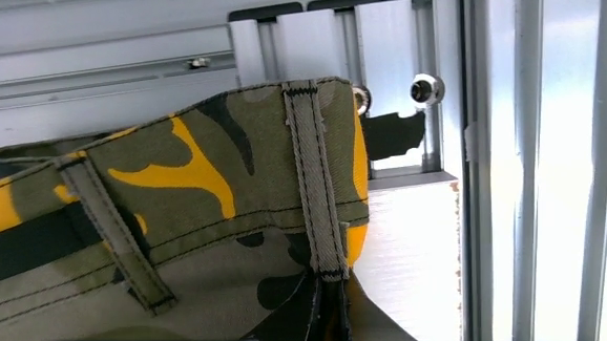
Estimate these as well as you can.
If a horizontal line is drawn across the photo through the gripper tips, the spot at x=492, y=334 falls below it.
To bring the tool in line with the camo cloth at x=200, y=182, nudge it left.
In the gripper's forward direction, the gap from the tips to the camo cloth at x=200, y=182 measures 16 mm.
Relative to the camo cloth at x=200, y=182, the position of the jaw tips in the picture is lower.
